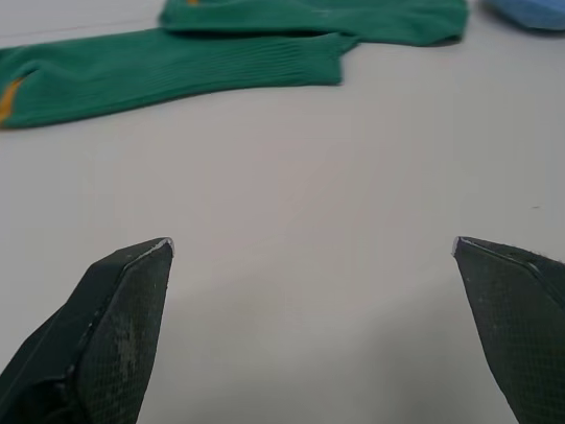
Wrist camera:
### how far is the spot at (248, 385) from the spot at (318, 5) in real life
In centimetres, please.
roughly 27.7 centimetres

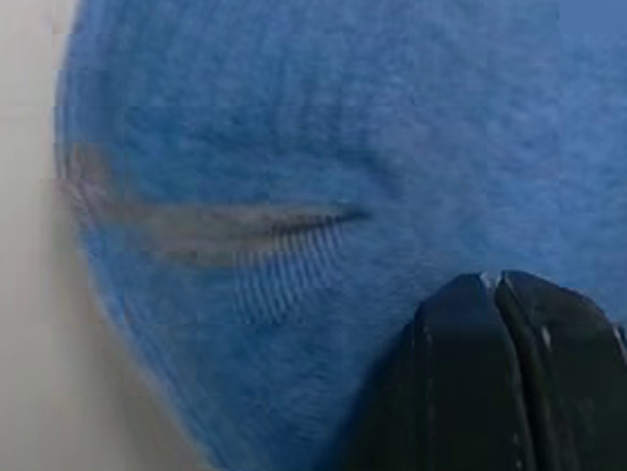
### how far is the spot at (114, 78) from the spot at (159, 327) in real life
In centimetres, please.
roughly 3.1 centimetres

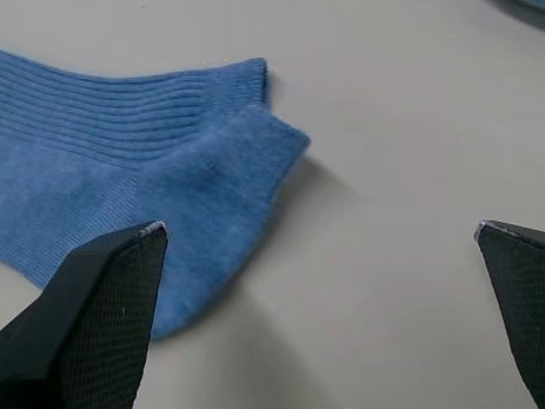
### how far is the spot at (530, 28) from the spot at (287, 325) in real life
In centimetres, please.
roughly 14.2 centimetres

